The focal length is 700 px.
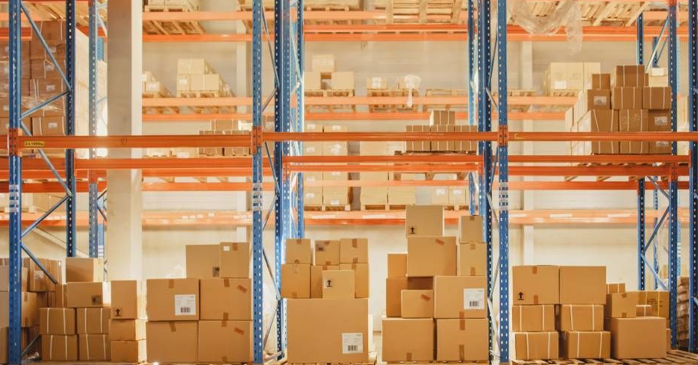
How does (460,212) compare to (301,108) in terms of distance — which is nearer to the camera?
(301,108)

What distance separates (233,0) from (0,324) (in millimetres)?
9342

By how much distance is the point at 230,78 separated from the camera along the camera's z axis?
15664mm

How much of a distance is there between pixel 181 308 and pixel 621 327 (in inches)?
201

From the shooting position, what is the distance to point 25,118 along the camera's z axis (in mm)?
9432

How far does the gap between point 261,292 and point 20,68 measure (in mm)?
3905

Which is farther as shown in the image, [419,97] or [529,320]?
[419,97]

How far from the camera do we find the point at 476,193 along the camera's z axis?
36.4 ft

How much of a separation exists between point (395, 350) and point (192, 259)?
255cm

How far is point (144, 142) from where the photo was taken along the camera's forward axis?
322 inches

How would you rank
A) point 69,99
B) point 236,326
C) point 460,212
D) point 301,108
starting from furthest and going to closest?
point 460,212 > point 301,108 > point 69,99 > point 236,326

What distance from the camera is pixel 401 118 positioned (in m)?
14.3

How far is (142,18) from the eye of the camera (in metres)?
14.0

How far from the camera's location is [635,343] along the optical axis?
26.7 ft

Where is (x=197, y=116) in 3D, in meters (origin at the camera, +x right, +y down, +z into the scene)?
(-3.10, -1.35, 14.62)

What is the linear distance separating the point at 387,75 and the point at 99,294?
8.74 m

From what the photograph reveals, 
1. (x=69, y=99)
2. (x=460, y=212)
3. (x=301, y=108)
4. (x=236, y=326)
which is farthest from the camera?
(x=460, y=212)

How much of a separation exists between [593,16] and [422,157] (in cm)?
469

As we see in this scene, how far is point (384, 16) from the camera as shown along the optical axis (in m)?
13.7

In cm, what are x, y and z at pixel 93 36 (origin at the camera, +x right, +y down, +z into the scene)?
(-363, -207, 1024)

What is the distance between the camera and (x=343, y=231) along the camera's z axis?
1533 cm

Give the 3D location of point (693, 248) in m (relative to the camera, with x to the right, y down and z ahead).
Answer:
(4.50, 0.87, 9.00)

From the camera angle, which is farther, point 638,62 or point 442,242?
point 638,62
